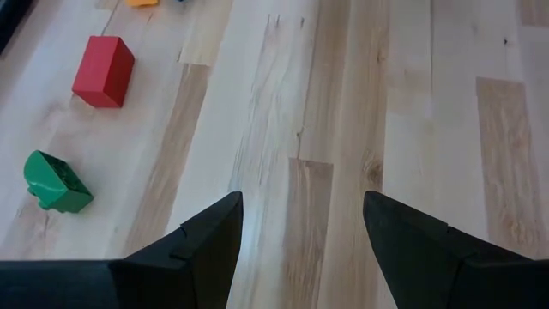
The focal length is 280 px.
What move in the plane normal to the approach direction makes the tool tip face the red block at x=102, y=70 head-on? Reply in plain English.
16.8 cm to the left and 4.4 cm up, then it's aligned.
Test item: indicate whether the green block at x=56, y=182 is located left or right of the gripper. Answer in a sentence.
That's left.
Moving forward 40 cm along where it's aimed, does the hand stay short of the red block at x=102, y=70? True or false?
False
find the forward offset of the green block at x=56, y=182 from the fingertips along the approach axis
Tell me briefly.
Roughly 9.5 cm.
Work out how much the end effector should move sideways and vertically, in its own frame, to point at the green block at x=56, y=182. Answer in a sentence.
To line the gripper up with the green block at x=56, y=182 in its own frame, it should move 18.1 cm to the left and 3.5 cm down.
